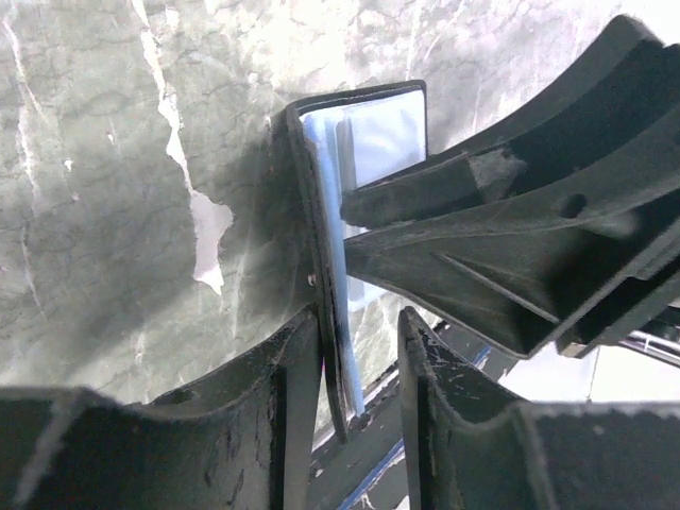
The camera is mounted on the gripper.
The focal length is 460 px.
the spot at (x=410, y=23) to the spot at (x=259, y=388) depth separation: 134 mm
the spot at (x=360, y=443) vs the spot at (x=638, y=162) farther: The spot at (x=360, y=443)
distance from the spot at (x=460, y=234) to the spot at (x=593, y=249): 43 mm
the spot at (x=352, y=210) depth: 185 mm
the spot at (x=593, y=249) camera range: 140 mm
depth to the spot at (x=460, y=234): 143 mm
distance from the spot at (x=410, y=23) to the spot at (x=638, y=162): 139 mm
